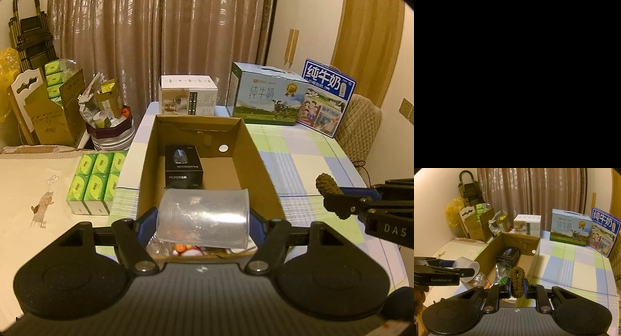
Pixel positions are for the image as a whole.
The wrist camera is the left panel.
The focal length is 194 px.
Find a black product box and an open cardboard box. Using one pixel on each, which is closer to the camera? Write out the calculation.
Black product box: at (184, 167), depth ≈ 40.8 cm
Open cardboard box: at (259, 165), depth ≈ 36.6 cm
Depths: 36.6 < 40.8
Closer to the camera: open cardboard box
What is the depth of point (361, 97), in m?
0.687
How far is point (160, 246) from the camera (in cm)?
27.3
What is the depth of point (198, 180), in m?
0.411
